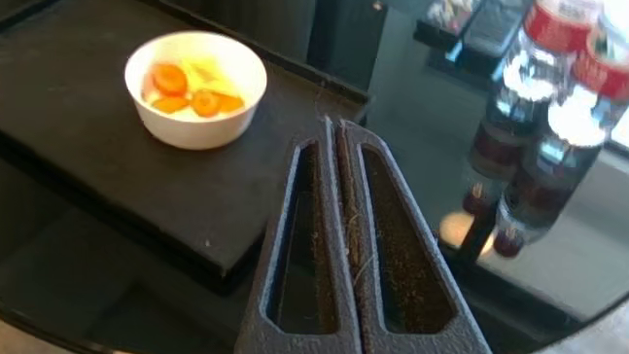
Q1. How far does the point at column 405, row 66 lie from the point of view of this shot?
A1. 66.0cm from the camera.

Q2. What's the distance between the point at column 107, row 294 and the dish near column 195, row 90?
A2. Around 21.2cm, point to point.

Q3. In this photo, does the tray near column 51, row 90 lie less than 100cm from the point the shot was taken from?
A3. Yep

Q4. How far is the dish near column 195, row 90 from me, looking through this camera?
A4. 56.4cm from the camera.

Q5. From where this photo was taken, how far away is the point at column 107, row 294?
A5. Maybe 43.0cm.

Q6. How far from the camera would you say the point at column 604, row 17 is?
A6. About 54.2cm from the camera.

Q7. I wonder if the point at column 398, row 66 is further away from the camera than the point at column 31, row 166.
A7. Yep

